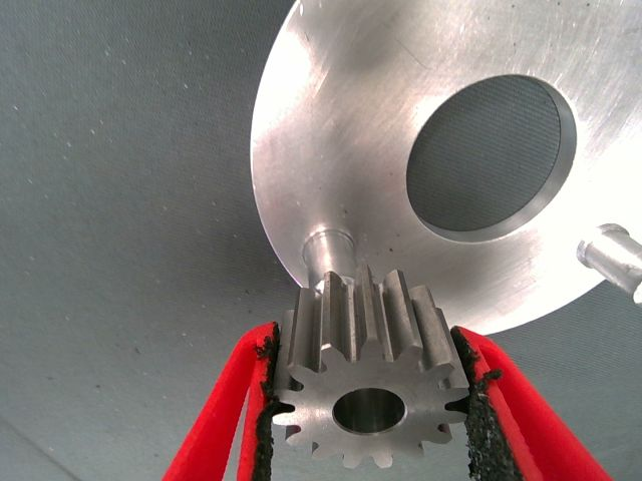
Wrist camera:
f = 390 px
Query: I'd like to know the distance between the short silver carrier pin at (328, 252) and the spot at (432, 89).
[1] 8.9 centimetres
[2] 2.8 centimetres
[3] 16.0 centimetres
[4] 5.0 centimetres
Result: 4
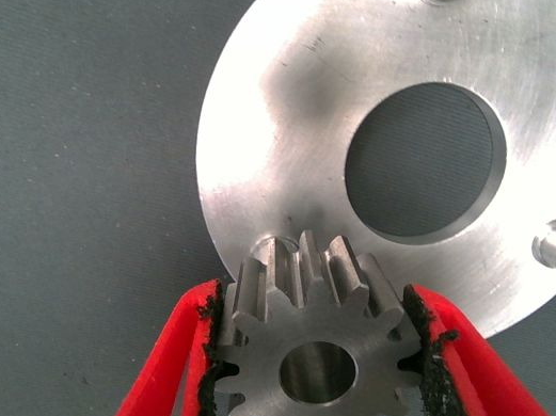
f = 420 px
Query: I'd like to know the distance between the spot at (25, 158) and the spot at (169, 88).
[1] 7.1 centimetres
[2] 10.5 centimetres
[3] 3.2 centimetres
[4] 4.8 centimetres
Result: 4
